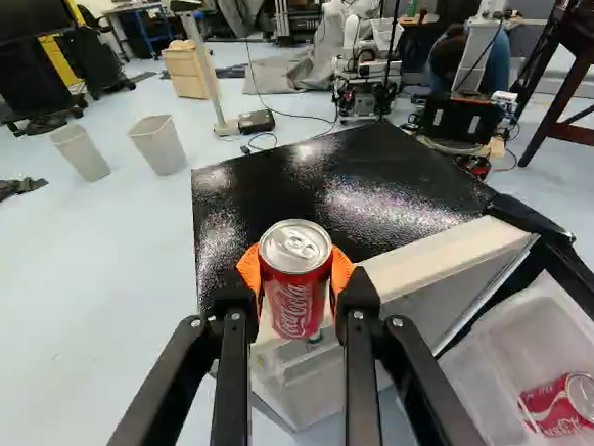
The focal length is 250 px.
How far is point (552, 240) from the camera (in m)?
0.31
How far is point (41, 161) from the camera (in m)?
2.41
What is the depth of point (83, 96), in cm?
343.1
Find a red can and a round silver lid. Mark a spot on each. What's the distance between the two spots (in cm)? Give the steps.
Red can: at (569, 404), depth: about 24.9 cm
Round silver lid: at (294, 246), depth: about 19.0 cm
Difference across the image: about 34.7 cm
Depth difference = 24.9 - 19.0 = 5.9 cm
Straight-line distance = sqrt(difference across the image^2 + depth difference^2) = sqrt(34.7^2 + 5.9^2) = 35.2 cm
